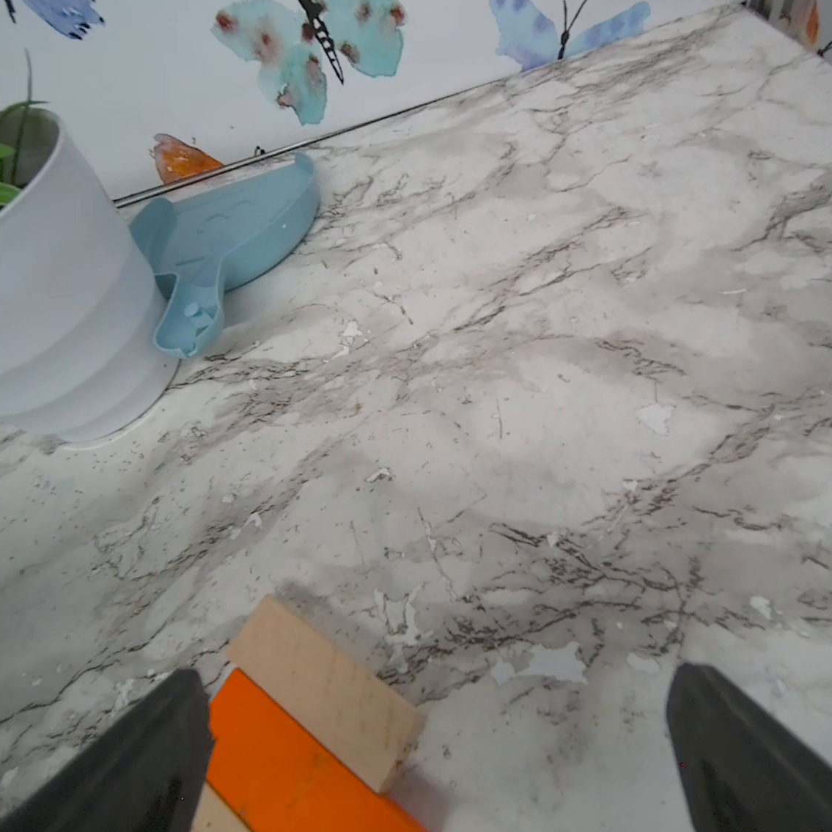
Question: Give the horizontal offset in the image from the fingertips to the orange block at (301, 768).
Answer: Roughly 43 mm to the left.

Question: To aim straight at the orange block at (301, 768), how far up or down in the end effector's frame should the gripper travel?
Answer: 83 mm down relative to the gripper axis.

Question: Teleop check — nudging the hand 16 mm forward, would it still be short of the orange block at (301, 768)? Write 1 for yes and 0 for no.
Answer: 1

